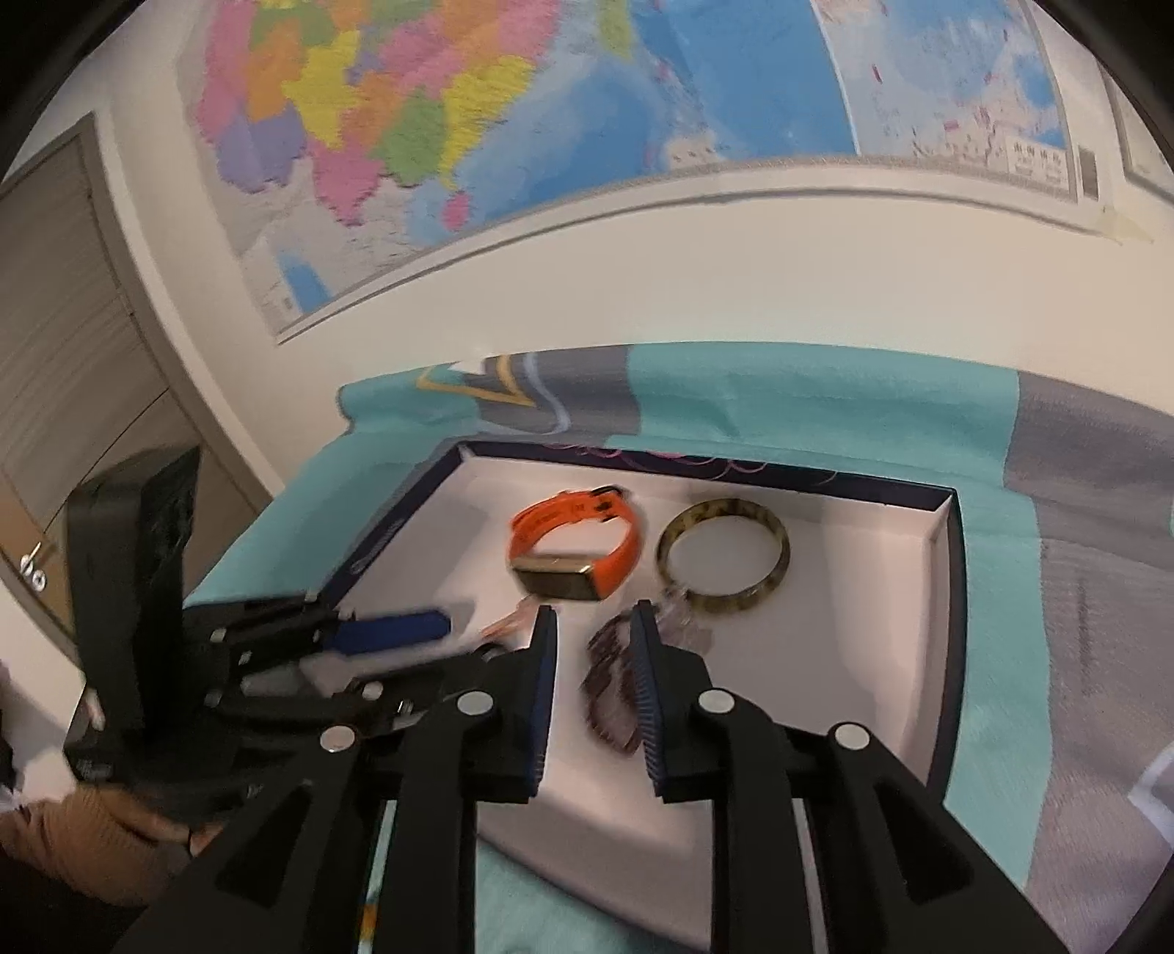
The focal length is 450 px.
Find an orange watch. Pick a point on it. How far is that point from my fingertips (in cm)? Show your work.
Where the fingertips would meet: pixel (593, 631), depth ≈ 12.9 cm
Orange watch: pixel (548, 574), depth ≈ 19.9 cm
Ahead = object depth - fingertip depth = 19.9 - 12.9 = 7.0 cm
Right of the fingertips ≈ -1.9 cm
Down from the fingertips ≈ -0.6 cm
Straight-line distance = √(ahead² + right² + down²) = √(7.0² + (-1.9)² + (-0.6)²) = 7.3 cm
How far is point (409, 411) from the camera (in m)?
0.455
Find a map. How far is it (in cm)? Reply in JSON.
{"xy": [397, 157], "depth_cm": 25.7}
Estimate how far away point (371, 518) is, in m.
0.326
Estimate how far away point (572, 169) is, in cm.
22.4
